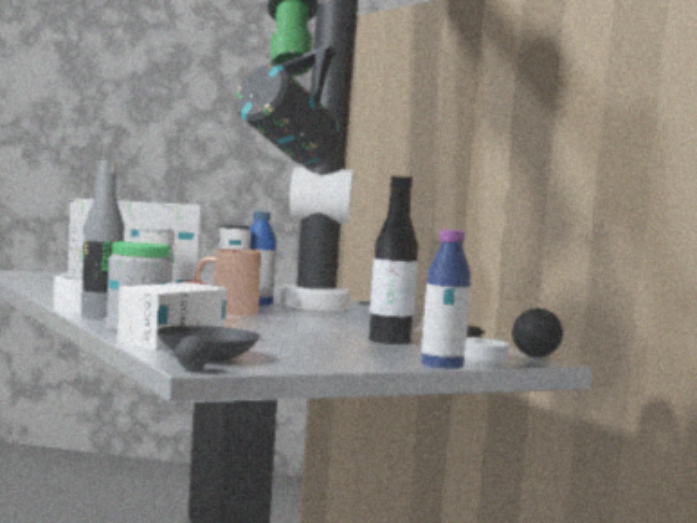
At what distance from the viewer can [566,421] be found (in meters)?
1.843

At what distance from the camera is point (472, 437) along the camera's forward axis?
2058 mm

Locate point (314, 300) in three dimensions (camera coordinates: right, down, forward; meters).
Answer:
(-0.057, 0.064, 1.903)

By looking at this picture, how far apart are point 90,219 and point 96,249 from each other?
1.79 inches

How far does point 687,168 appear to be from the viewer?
5.391 feet

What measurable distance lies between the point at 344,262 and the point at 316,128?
102.8 centimetres

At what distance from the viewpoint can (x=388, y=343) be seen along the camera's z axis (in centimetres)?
159.7

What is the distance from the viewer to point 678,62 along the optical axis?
166.4 cm

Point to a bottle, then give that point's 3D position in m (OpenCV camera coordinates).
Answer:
[395, 269], at (0.063, 0.011, 1.589)

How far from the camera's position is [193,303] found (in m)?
1.456

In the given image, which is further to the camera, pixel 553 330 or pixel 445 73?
pixel 445 73

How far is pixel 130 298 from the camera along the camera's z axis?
1427 mm

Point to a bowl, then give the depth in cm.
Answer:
[211,332], 144.0 cm

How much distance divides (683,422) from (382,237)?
486mm

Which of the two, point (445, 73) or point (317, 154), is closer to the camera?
point (317, 154)

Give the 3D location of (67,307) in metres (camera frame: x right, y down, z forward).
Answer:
(-0.426, 0.069, 1.700)

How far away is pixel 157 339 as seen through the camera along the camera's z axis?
4.615 ft

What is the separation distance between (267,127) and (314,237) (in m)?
0.508
